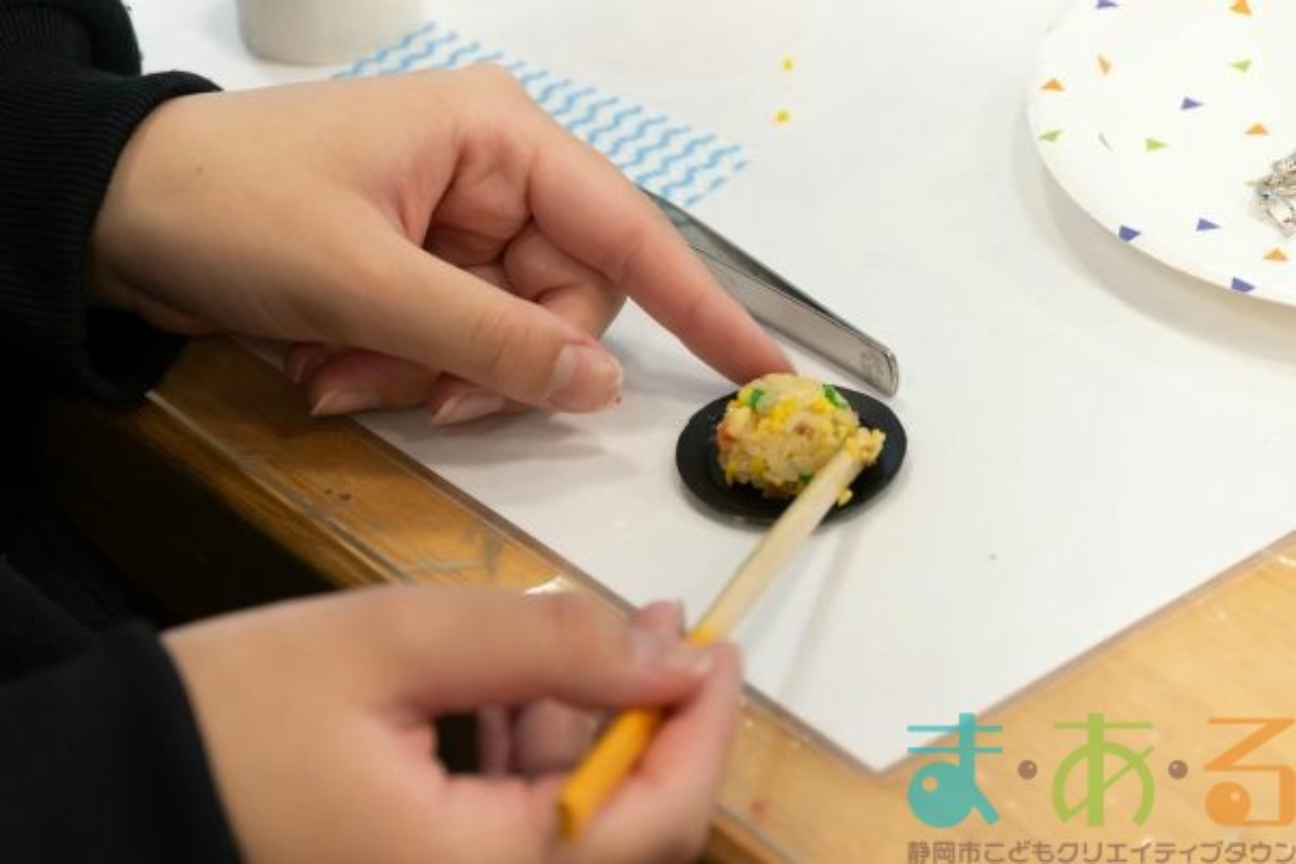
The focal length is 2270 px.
Query: Find the distance between the black plastic disc and the camera. Report lengths in cm. Answer in JSON.
Result: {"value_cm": 51.4}
Query: Which one is less deep in the scene, the metal tweezers or the blue chevron patterned paper? Answer in JSON.
Result: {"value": "metal tweezers"}
Query: How distant is the blue chevron patterned paper near (584, 117) from the black plastic disc near (750, 495)? Report lengths in cm. Answer in JSON.
Result: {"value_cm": 17.1}
Query: If I'm looking through this camera, how far away is the yellow pencil-like stick? Report lengths in cm. Answer in JSON.
Result: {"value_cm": 44.4}
